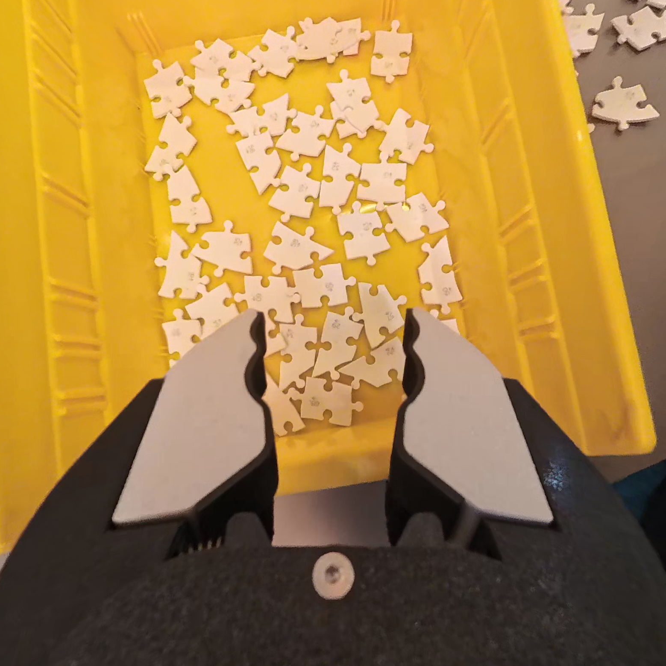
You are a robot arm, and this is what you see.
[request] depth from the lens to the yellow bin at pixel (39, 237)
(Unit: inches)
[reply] 5.6 inches
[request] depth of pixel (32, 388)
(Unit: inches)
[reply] 5.1 inches
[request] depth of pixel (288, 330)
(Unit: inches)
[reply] 8.2 inches
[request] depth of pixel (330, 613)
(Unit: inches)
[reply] 1.8 inches
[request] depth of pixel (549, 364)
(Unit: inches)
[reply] 5.5 inches
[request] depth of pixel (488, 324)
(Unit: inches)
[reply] 7.2 inches
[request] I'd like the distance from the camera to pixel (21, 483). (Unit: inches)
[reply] 4.7 inches
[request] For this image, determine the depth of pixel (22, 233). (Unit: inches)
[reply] 5.3 inches
